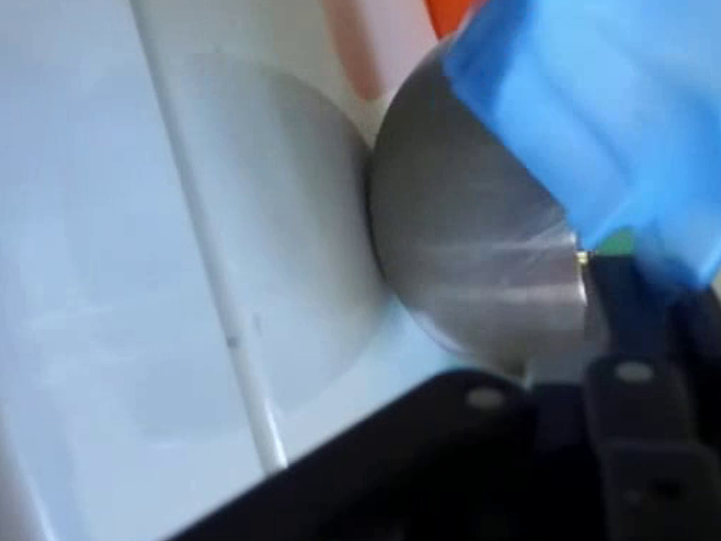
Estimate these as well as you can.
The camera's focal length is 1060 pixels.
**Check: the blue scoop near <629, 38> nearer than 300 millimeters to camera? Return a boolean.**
True

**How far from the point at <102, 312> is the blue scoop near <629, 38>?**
About 9.0 centimeters

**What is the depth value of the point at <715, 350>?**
About 13.3 centimeters

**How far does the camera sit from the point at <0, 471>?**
About 13.9 centimeters

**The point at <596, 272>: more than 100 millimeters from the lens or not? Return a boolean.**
True

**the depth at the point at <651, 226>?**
About 15.6 centimeters

